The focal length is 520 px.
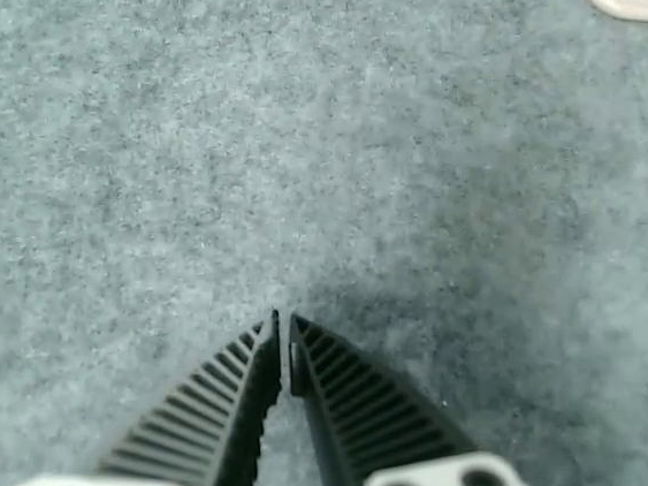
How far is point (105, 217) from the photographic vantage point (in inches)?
6.61

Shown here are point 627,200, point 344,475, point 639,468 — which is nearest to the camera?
point 344,475

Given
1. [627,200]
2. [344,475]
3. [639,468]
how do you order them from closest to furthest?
1. [344,475]
2. [639,468]
3. [627,200]

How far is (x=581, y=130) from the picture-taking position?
17.1 centimetres

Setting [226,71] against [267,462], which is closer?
[267,462]

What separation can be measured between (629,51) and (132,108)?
172 mm

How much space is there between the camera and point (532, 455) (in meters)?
0.14

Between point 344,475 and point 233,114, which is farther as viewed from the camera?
point 233,114

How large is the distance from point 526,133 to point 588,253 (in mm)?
44

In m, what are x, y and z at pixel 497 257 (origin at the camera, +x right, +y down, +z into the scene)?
(0.054, 0.004, 0.160)

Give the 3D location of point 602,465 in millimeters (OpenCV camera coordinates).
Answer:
(77, 61, 144)

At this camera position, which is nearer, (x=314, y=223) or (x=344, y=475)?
(x=344, y=475)

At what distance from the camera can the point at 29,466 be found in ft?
0.49

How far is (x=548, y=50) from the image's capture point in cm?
18.0

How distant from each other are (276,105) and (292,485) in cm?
11.8

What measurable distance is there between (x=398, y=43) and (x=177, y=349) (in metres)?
0.13

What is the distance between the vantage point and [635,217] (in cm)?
16.2

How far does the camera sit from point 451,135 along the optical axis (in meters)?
0.17

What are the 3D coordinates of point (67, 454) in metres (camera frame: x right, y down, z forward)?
(-0.073, 0.060, 0.149)

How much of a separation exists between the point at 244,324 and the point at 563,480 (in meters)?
0.10

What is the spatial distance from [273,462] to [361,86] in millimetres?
122

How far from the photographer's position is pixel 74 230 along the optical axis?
6.58 inches

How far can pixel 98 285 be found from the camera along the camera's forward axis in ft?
0.53
